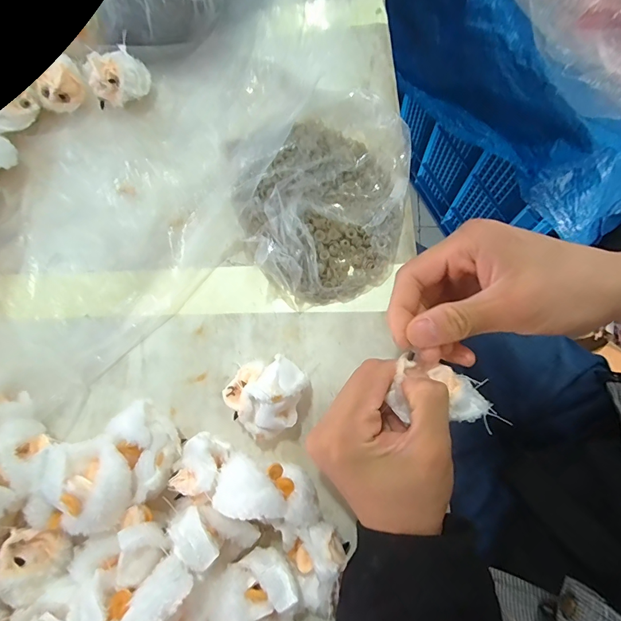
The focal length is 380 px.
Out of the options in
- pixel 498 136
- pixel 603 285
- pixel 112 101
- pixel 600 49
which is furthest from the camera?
pixel 498 136

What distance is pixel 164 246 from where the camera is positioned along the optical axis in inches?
13.44

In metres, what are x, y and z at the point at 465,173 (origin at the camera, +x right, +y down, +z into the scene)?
(0.365, -0.323, 0.891)

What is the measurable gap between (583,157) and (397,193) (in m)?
0.455

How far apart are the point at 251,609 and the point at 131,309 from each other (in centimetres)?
24.0

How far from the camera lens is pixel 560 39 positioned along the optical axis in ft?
1.854

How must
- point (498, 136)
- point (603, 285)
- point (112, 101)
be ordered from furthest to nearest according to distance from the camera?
1. point (498, 136)
2. point (112, 101)
3. point (603, 285)

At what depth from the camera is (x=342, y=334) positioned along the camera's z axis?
0.311 metres

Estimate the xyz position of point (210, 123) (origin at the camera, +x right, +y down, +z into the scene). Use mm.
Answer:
(-99, -186, 376)

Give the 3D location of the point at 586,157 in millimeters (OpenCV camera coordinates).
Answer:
(424, -234, 581)

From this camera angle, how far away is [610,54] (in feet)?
1.807

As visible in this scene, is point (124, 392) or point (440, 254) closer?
point (440, 254)

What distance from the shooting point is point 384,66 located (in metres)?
0.388

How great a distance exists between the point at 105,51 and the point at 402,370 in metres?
0.420

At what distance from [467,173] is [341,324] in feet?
2.447

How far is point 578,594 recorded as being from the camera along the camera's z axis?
247 mm

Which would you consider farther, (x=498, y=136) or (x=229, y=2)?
(x=498, y=136)

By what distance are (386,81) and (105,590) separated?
469 mm

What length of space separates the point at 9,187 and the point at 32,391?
8.41 inches

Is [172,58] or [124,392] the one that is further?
[172,58]

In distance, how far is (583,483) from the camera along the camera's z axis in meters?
0.338

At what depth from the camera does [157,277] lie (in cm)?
33.5

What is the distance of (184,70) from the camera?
0.402 meters
